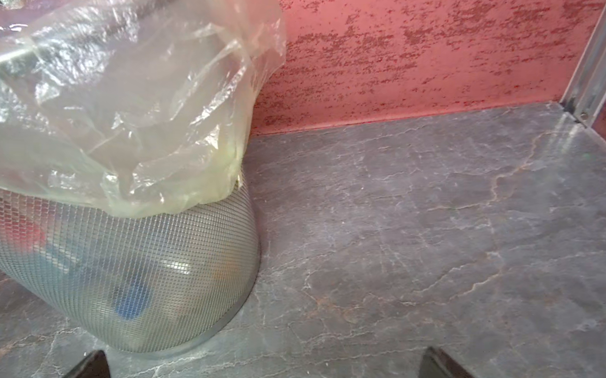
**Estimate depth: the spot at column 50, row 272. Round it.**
19 centimetres

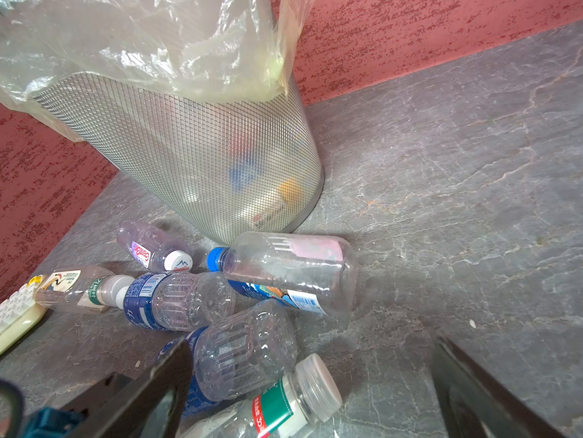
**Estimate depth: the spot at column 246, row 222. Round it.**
31 centimetres

